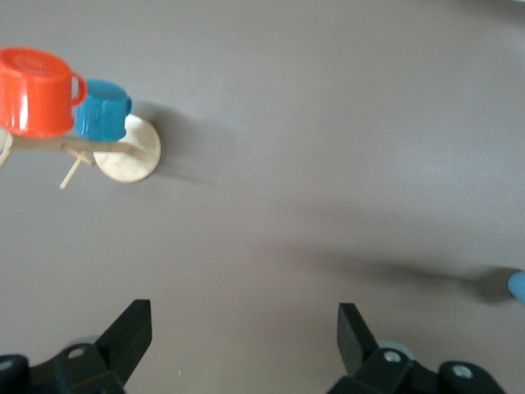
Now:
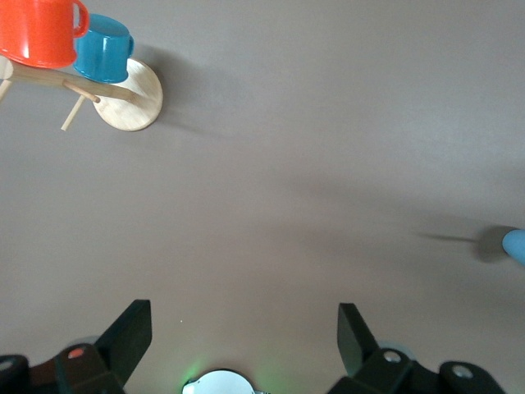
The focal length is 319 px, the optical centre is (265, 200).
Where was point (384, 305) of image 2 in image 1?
hidden
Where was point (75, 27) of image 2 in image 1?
[74, 97]
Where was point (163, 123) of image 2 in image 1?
[161, 174]
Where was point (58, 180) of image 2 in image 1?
[59, 230]
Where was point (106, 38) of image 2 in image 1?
[104, 101]
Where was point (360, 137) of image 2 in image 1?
[354, 182]
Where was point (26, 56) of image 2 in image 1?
[25, 128]
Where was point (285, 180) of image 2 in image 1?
[282, 226]
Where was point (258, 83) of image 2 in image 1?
[252, 134]
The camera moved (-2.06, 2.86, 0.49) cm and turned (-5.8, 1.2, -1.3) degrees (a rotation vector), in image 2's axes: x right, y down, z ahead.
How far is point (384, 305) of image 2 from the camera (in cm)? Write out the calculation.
Same point in image 1: hidden, so can't triangulate
Depth by eye ≈ 68.7 cm
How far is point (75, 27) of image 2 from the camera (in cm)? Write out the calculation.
Same point in image 1: (74, 97)
Lens distortion: small
With the camera's turn undone = (74, 97) rotated by (5.8, -1.2, 1.3) degrees = (60, 54)
Parallax in y = 54 - 27 = 27 px
Pixels from centre = 54 - 200 = -146 px
Depth = (focal length × move down - pixels from centre × move ahead) / parallax = (319 × 2.86 - (-146) × 0.49) / 27 = (912.34 - (-71.54)) / 27 = 983.88 / 27 = 36.4 cm
